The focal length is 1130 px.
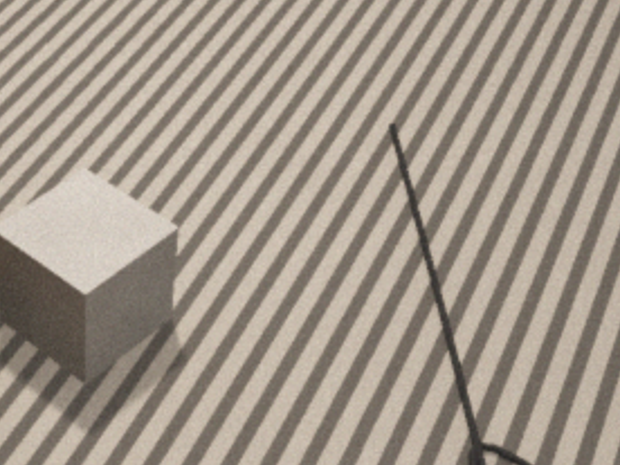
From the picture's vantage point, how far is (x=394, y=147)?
0.668 metres

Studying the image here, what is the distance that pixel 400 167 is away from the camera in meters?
0.651

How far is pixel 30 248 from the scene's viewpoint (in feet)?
1.591

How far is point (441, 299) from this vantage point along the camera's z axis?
0.576 meters

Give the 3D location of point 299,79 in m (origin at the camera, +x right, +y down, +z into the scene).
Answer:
(-0.008, -0.091, 0.706)

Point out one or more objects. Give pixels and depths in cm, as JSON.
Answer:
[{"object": "block", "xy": [84, 272], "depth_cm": 47.8}]

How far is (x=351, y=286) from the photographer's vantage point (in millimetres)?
580

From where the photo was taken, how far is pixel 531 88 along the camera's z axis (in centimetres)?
72.5

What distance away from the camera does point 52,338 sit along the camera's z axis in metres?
0.505

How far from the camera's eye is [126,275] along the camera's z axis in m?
0.490
